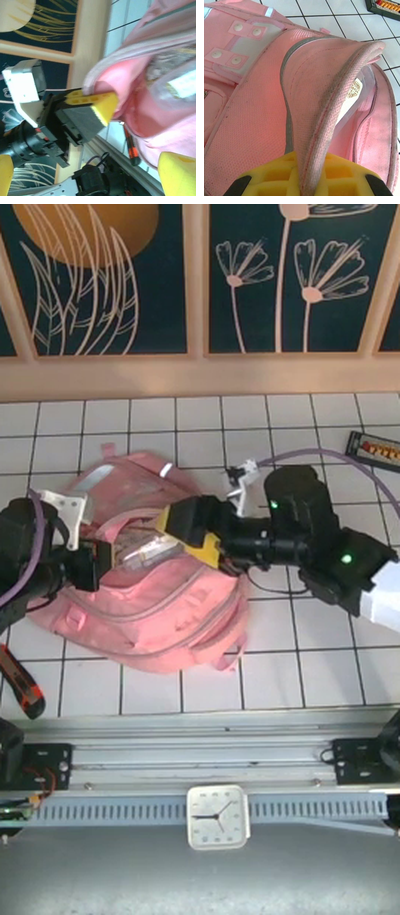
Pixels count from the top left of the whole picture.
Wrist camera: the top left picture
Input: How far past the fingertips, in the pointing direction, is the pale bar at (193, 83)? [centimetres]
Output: 8.8 centimetres
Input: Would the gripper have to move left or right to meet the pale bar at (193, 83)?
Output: Right
